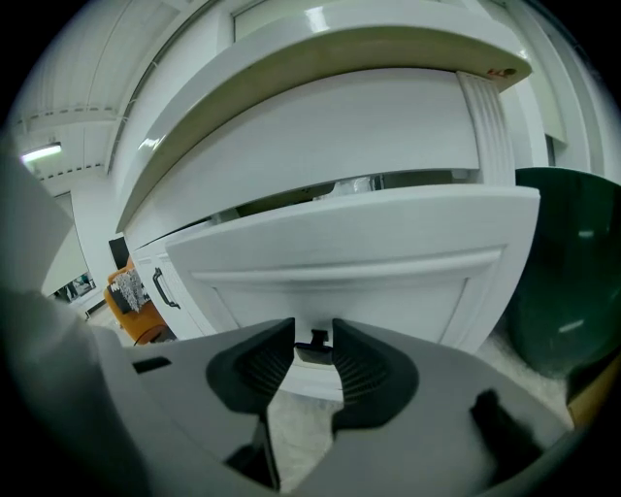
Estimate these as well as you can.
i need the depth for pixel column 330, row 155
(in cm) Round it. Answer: 10 centimeters
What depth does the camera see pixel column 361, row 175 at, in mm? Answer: 98 millimeters
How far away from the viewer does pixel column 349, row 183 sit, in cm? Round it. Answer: 11 centimeters
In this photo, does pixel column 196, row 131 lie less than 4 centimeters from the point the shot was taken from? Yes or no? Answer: no
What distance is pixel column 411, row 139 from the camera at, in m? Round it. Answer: 0.08 meters
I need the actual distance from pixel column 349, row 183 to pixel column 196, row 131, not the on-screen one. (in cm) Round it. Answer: 17 centimeters
